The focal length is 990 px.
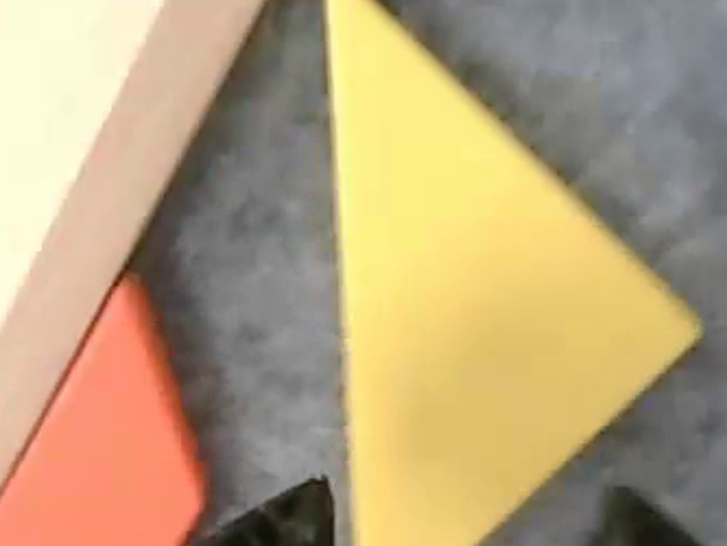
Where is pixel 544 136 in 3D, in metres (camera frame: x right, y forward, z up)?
(0.025, 0.139, 0.019)

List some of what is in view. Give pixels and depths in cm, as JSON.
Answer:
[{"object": "yellow triangle", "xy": [457, 313], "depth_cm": 13.5}]

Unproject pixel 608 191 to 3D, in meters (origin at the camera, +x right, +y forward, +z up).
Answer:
(0.035, 0.142, 0.012)

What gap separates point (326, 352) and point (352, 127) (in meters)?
0.04

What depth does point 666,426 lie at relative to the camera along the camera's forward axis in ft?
0.50

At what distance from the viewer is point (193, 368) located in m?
0.15

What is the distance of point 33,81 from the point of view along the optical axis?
134 mm

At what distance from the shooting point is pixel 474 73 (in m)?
0.14

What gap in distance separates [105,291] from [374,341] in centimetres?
3.8

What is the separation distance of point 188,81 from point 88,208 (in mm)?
22

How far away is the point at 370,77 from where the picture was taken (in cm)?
12.7

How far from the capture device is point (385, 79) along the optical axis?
127mm

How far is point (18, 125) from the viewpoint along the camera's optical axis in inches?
5.33

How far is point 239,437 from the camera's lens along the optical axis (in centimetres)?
15.0

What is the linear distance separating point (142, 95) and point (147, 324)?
0.03 meters
